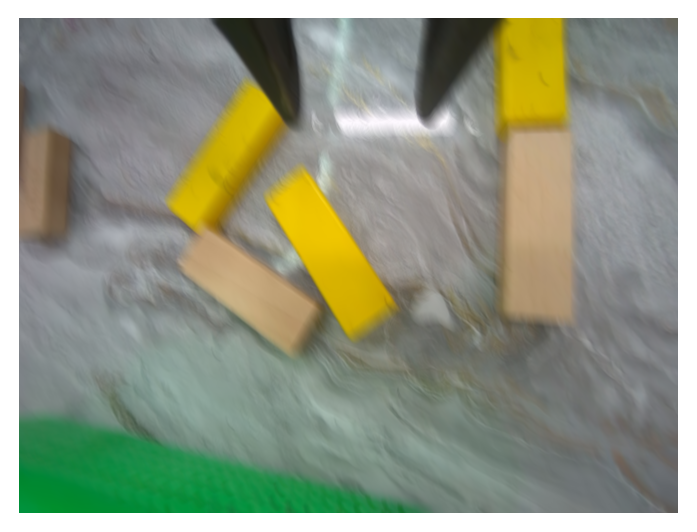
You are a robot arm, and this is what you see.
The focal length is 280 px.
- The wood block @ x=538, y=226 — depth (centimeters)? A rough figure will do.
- 13 centimetres
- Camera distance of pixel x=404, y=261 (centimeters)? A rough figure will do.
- 16 centimetres
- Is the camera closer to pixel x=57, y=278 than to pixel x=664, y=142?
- no
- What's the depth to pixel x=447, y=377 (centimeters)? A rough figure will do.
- 14 centimetres
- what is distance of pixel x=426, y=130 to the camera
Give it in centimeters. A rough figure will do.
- 16 centimetres
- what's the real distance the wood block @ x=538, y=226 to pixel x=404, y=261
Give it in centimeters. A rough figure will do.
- 7 centimetres
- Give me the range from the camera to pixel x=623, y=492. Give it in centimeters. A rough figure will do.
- 12 centimetres
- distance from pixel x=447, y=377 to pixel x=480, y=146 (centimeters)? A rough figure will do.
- 12 centimetres
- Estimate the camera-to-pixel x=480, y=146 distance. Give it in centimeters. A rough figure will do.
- 16 centimetres
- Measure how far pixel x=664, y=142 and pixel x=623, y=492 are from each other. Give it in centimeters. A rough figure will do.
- 16 centimetres
